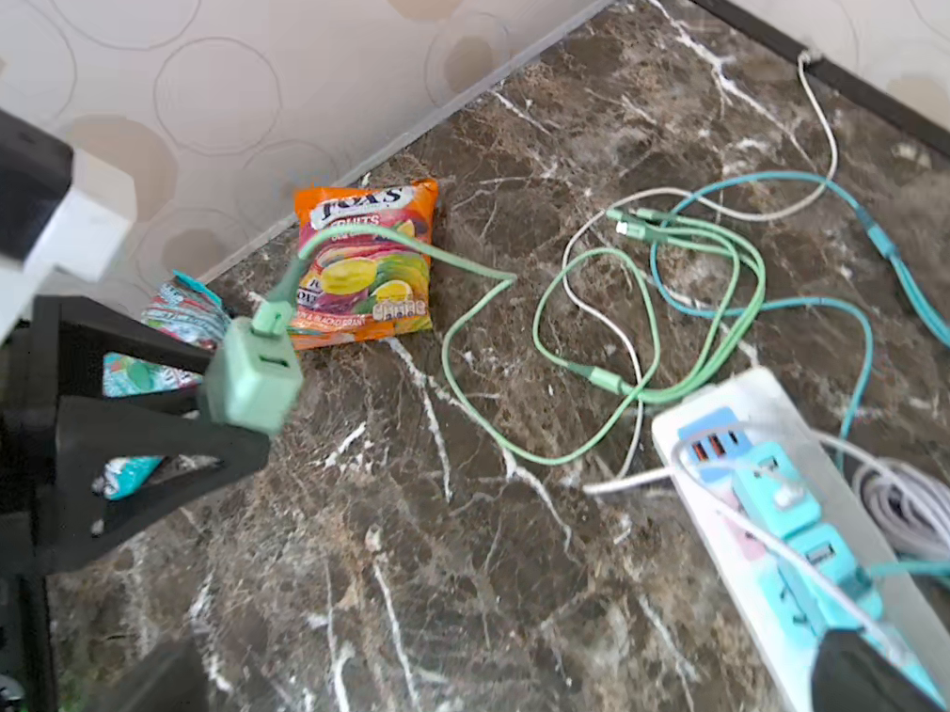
If you scanned the image starting at its right edge, which would you reach last, the light green plug at 256,372 or the long power strip at 738,427? -> the light green plug
In the camera image, which way should you move to go from the light green plug at 256,372 toward the long power strip at 738,427, right or left? -> right
